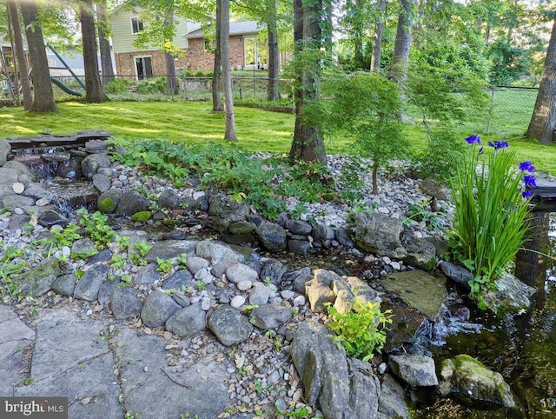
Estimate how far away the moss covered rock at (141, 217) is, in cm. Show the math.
Opposite edges: (131, 218), (151, 215)
Physical span ≈ 22.1 cm
Span in the image = √((151 − 131)² + (218 − 215)²) = 20 px
Focal length ≈ 380 px
Depth = focal length × physical span ÷ span in the image = 380 × 22.1 ÷ 20 = 419.9 cm
